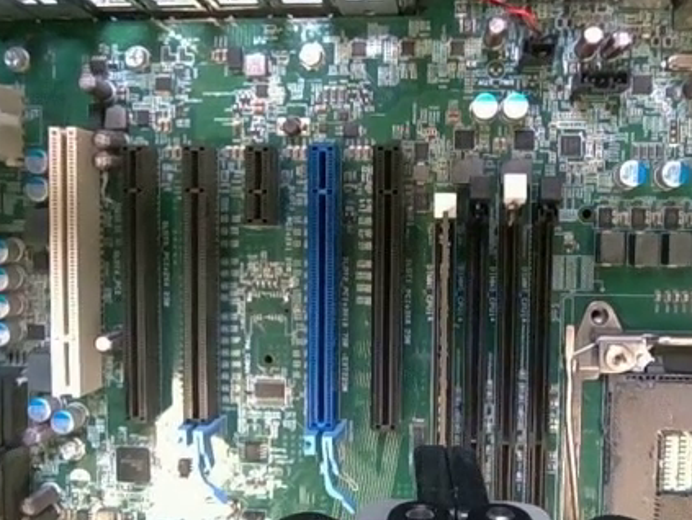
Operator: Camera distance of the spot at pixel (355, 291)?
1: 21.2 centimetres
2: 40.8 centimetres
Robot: 1
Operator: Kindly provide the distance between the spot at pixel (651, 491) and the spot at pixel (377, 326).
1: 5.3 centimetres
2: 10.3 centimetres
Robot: 2
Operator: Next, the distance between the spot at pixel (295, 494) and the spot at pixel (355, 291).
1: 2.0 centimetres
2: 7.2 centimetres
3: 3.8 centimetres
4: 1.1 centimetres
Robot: 2
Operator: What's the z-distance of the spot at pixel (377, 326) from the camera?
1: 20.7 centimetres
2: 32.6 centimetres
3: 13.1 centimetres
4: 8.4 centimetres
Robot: 1
